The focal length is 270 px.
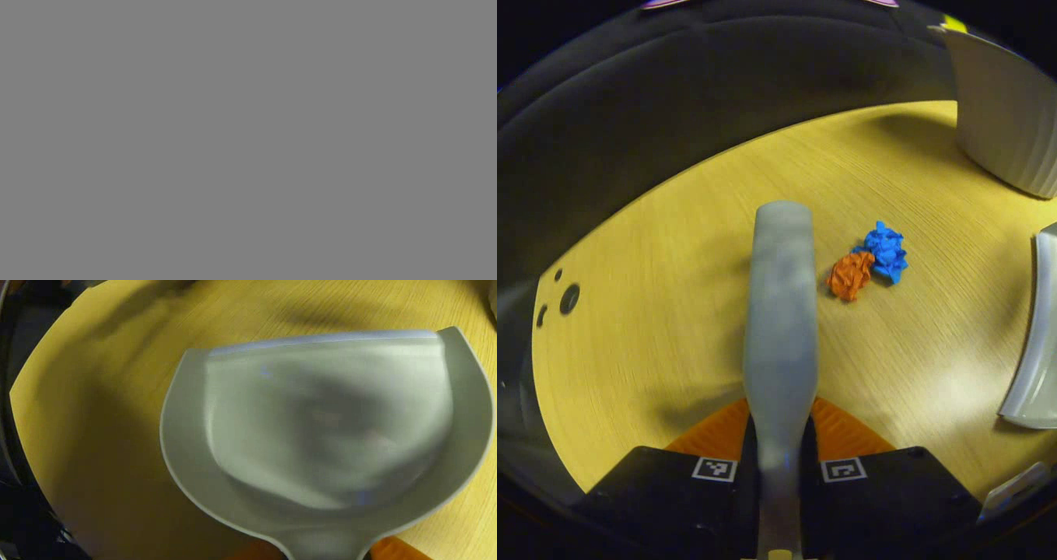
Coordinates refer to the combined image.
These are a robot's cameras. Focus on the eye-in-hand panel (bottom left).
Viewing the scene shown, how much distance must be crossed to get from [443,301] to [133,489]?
349 mm

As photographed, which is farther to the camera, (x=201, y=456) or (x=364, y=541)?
(x=201, y=456)

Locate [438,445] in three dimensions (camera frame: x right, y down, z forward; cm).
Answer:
(10.9, 1.8, 12.1)

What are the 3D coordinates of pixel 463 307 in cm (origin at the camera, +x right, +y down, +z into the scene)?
(19.4, -12.6, 16.1)

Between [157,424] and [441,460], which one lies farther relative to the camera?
[157,424]

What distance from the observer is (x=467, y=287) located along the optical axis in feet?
0.544

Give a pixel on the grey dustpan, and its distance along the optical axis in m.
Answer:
[325, 422], 0.157 m

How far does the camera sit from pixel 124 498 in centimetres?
21.3

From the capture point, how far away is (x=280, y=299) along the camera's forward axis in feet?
0.756

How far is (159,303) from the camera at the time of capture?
0.987ft

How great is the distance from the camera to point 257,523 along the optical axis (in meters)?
0.130

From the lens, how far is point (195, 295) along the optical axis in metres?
0.280

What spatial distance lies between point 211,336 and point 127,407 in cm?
11.5

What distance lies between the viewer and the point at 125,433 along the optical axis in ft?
0.776

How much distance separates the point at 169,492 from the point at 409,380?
20.1 centimetres

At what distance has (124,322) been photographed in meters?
0.317

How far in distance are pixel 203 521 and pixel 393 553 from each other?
13.3 centimetres

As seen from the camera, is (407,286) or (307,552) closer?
(307,552)
